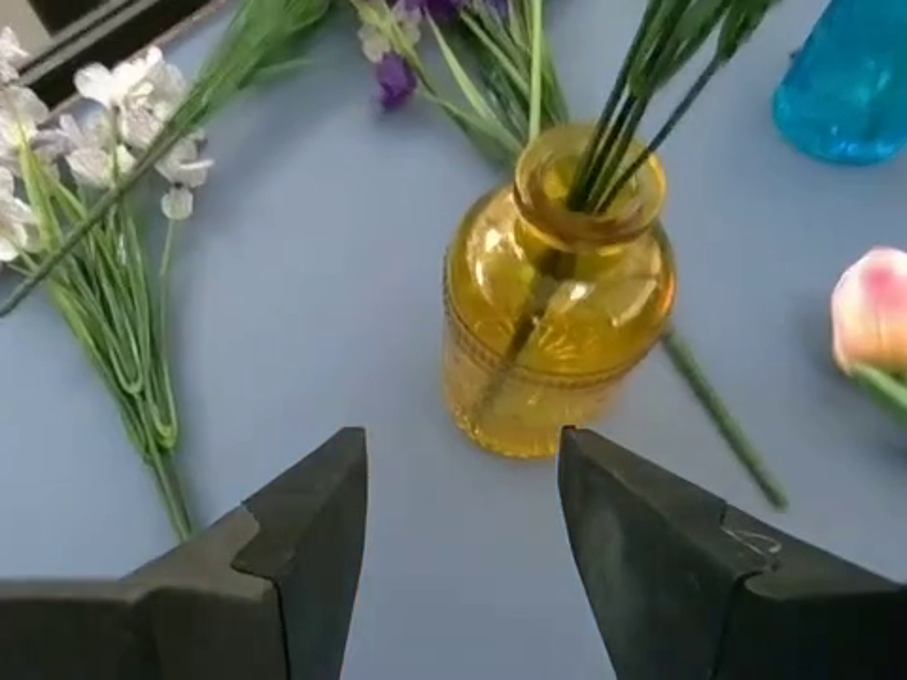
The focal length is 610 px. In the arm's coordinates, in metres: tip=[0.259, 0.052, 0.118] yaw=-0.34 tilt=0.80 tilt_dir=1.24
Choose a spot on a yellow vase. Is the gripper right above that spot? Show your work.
Yellow vase: pixel (556, 303)
Where the gripper would land: (442, 549)
Offset right in the image ~ 0.026 m
Offset up in the image ~ 0.045 m
Image right, in the arm's axes = (cos(yaw), sin(yaw)) = (cos(-0.34), sin(-0.34)) = (0.943, -0.333)
Image up, in the arm's axes = (-sin(yaw), cos(yaw)) = (0.333, 0.943)
Move = offset right * image right + offset up * image up = 0.026 * (0.943, -0.333) + 0.045 * (0.333, 0.943) = (0.040, 0.034) m
Target = tip + move = (0.259, 0.052) + (0.040, 0.034) = (0.299, 0.086) m
Distance to move = sqrt(0.040**2 + 0.034**2) = 0.052 m
Lined up (within 0.02 m)? 0.052 >= 0.02, so no
